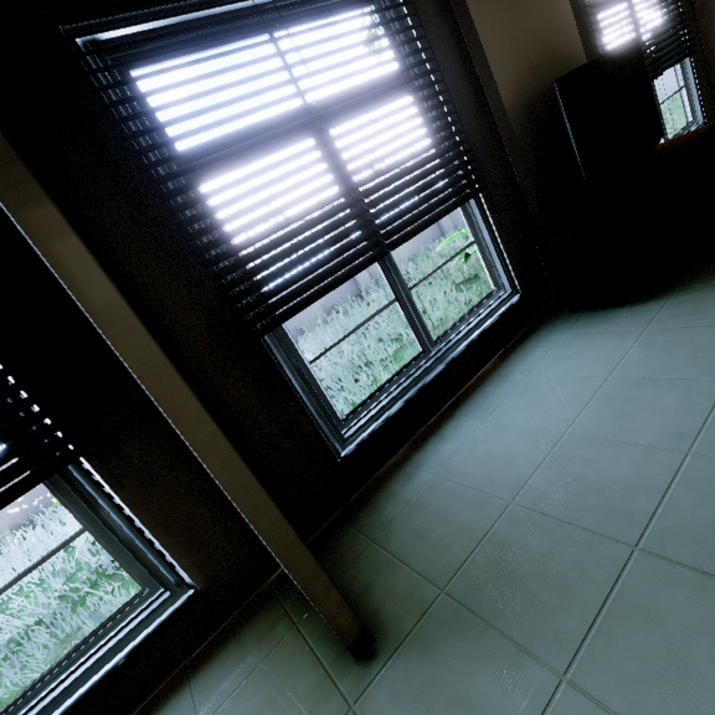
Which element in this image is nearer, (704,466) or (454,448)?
(704,466)

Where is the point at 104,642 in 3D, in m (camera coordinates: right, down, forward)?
(-1.14, 1.28, 1.75)

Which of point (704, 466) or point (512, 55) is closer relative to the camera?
point (704, 466)

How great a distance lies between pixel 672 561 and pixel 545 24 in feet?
12.8

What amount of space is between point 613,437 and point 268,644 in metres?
1.83

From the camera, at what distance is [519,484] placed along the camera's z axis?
1868mm

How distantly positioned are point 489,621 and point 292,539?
29.6 inches

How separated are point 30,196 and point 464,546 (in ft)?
6.30

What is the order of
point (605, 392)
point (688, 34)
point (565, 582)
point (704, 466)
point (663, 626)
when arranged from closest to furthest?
point (663, 626)
point (565, 582)
point (704, 466)
point (605, 392)
point (688, 34)

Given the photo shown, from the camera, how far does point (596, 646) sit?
1.18m

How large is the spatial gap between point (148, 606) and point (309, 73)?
2875mm

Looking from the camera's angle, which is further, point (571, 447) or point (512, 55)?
point (512, 55)

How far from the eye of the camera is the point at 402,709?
1.28m

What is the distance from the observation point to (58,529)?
575cm

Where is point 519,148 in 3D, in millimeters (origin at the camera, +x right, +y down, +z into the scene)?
(1240, -1599, 3089)

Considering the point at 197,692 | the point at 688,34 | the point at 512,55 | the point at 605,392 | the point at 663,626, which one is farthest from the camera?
the point at 688,34

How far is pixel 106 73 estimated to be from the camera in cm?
175

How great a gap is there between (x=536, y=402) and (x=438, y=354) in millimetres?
704

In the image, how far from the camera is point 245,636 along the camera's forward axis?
1.88m

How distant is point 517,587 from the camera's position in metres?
1.45

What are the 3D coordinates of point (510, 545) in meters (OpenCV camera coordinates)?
(0.62, 0.76, 1.61)

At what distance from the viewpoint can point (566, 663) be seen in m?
1.18

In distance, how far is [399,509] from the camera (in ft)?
6.96
